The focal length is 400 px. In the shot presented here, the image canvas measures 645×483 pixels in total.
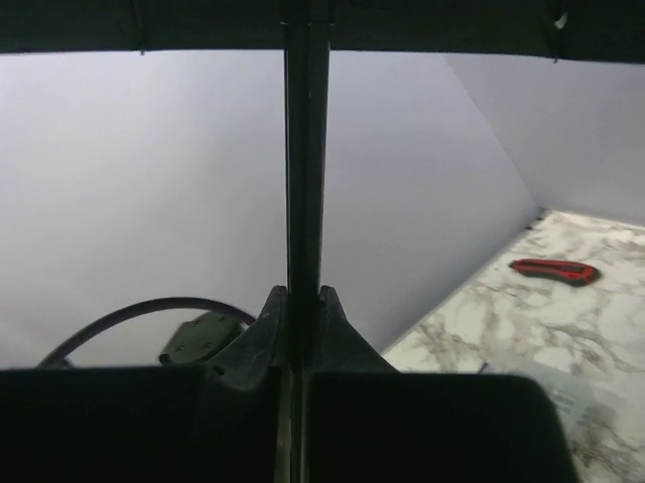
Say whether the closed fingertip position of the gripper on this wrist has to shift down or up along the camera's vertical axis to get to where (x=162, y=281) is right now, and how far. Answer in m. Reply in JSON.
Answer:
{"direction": "down", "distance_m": 0.046}

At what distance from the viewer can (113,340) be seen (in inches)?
27.82

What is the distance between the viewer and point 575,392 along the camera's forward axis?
0.473 metres

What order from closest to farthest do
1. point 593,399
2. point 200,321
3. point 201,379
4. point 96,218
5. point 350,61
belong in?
point 201,379, point 200,321, point 593,399, point 96,218, point 350,61

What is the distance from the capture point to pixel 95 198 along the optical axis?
59.1 centimetres

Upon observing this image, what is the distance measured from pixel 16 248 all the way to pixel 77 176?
13.6 cm

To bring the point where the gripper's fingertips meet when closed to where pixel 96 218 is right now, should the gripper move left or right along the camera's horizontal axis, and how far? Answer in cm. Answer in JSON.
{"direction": "left", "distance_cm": 34.4}

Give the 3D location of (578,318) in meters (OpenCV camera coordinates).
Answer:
(0.373, 0.110, 0.576)

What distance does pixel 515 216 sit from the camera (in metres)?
0.853

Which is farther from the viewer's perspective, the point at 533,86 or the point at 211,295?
the point at 211,295

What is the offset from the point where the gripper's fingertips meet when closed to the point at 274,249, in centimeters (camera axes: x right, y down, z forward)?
(-9.2, -0.9, 62.1)

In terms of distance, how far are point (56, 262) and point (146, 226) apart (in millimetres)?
138

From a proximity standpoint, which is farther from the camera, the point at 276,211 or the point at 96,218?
the point at 276,211

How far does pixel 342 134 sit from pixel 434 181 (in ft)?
0.702

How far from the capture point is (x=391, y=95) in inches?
29.50

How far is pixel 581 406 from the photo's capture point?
0.467 m

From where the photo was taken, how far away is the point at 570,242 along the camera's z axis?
0.704 meters

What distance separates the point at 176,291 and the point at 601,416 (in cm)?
65.5

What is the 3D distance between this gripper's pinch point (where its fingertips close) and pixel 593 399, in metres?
0.499

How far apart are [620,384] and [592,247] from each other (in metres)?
0.272

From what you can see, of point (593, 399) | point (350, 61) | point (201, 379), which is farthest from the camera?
point (350, 61)

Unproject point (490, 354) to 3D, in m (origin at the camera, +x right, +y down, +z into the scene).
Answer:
(0.265, 0.179, 0.633)

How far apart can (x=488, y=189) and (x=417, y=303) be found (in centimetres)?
28.3

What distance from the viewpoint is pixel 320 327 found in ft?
0.331

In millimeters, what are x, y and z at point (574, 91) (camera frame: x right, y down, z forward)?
(360, -220, 564)

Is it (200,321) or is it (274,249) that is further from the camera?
(274,249)

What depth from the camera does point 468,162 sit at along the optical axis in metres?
0.806
